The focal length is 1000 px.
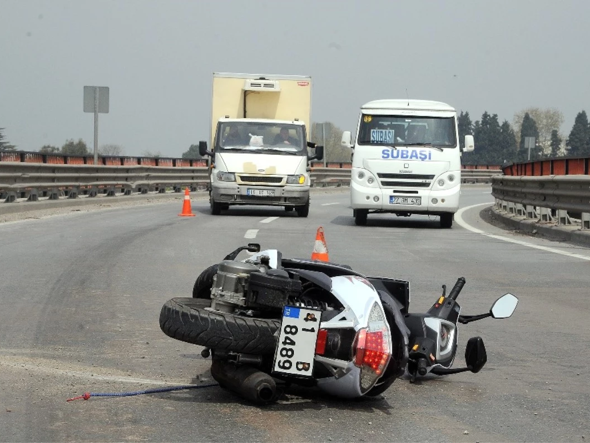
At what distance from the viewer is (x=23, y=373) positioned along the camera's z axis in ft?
17.9

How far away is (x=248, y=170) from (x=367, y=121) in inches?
147

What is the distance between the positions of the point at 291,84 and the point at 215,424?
2064 centimetres

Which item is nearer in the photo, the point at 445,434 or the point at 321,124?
the point at 445,434

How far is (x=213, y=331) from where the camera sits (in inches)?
186

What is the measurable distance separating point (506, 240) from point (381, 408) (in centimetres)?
1215

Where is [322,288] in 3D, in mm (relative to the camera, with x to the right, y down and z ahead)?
(135, 322, 4838)

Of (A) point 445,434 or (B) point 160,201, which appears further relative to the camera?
(B) point 160,201

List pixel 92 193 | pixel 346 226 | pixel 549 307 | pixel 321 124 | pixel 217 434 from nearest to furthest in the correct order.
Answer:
pixel 217 434 < pixel 549 307 < pixel 346 226 < pixel 92 193 < pixel 321 124

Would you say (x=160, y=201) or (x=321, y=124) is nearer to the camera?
(x=160, y=201)

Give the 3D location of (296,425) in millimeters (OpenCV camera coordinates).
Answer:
(8, 920, 4504)

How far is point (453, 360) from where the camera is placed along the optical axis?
579 cm

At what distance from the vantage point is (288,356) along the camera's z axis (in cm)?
464

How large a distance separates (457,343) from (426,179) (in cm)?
1356

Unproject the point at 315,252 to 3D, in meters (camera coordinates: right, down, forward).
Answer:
(0.19, 0.29, 9.33)

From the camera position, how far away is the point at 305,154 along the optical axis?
23.2m

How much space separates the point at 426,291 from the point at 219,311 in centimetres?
476

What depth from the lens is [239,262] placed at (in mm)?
4871

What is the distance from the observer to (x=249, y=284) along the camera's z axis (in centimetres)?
477

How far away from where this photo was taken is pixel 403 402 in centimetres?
506

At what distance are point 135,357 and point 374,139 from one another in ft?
47.7

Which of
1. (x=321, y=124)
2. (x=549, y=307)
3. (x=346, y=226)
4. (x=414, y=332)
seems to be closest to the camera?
(x=414, y=332)

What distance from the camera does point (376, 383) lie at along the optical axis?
15.7 feet
